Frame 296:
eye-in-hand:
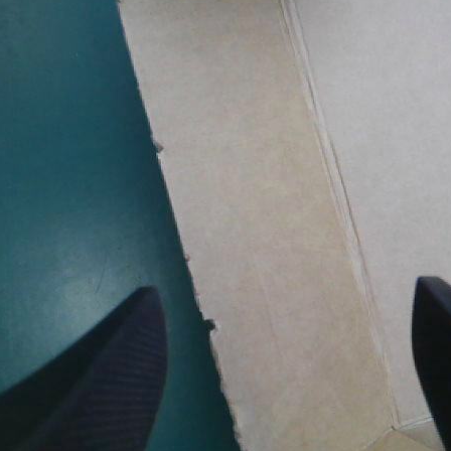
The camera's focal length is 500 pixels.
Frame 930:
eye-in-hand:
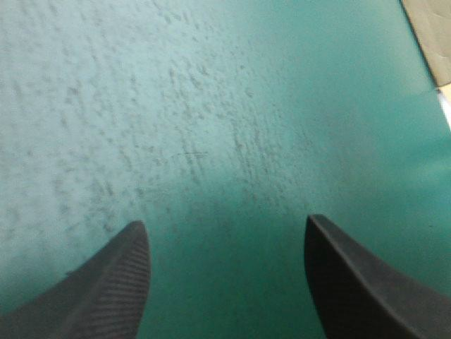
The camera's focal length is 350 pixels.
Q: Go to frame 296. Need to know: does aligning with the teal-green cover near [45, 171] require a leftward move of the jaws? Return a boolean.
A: true
